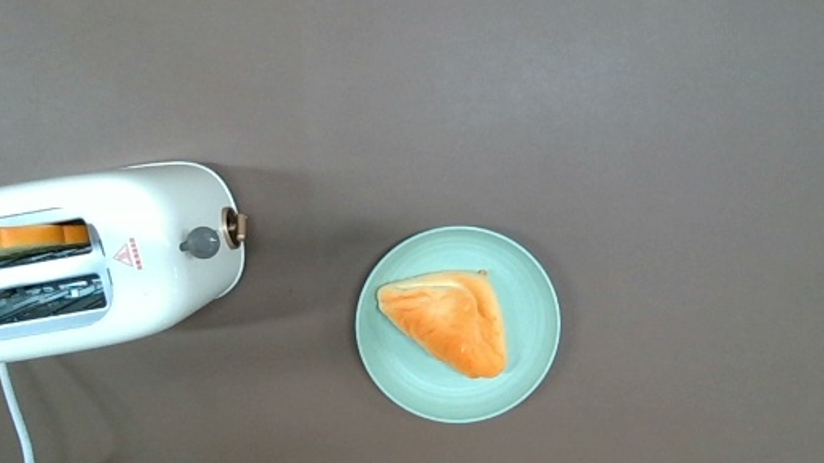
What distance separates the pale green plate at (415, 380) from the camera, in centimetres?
about 62.2 cm
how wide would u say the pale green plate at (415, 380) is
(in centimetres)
about 20.0 cm
